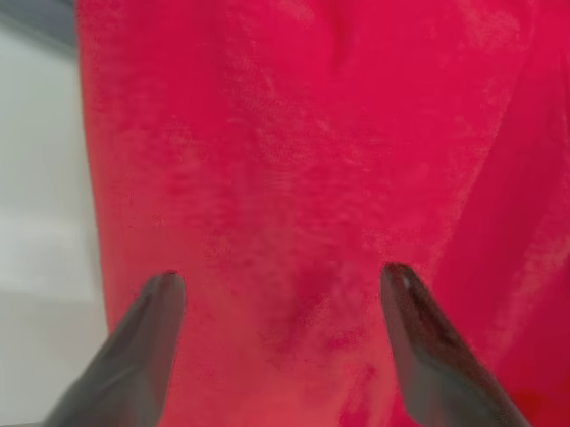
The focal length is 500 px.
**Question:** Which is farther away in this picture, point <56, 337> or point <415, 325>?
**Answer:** Point <56, 337>

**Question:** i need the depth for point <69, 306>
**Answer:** About 6.3 inches

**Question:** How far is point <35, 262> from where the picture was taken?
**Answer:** About 5.6 inches

